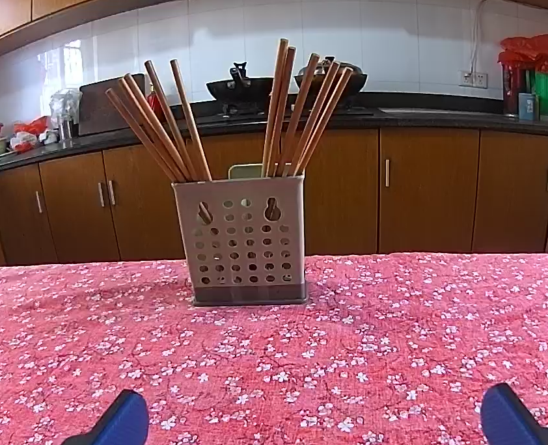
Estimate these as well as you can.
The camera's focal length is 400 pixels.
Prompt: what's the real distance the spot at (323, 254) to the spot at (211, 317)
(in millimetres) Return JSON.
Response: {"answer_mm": 1275}

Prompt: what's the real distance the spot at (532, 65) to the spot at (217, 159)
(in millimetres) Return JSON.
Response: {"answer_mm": 1606}

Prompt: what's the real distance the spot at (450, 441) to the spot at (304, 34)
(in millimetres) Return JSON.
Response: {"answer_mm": 2040}

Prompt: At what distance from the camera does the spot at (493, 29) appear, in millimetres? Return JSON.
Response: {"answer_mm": 1781}

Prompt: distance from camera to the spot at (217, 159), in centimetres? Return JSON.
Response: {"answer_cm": 157.4}

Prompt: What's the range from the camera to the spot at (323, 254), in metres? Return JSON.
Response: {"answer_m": 1.660}

